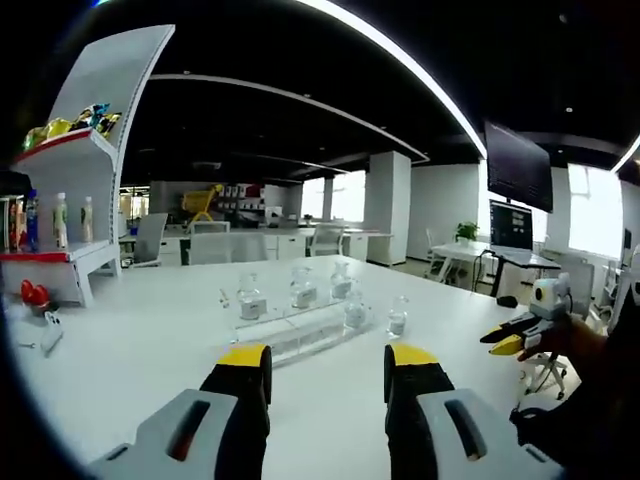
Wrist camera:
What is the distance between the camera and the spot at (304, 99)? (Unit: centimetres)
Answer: 247 cm
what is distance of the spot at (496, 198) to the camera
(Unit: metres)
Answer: 3.38 m
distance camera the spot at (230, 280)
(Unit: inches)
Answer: 30 in
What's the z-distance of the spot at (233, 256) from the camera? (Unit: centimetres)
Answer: 110 cm
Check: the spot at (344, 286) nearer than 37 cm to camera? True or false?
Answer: false
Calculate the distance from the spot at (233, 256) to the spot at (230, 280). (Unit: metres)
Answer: 0.38 m
